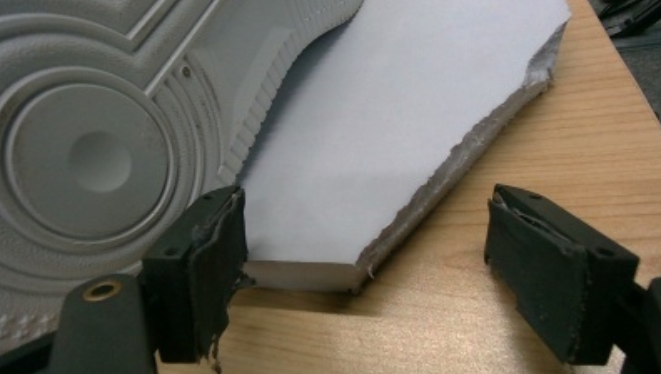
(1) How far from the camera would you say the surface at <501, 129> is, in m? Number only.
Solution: 0.128
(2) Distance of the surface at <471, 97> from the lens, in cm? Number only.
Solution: 12.5
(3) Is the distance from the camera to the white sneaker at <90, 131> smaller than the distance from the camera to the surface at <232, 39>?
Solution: Yes.
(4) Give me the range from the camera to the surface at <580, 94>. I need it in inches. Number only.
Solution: 5.4
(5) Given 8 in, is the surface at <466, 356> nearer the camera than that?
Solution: Yes.
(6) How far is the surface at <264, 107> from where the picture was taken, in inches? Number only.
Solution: 5.2
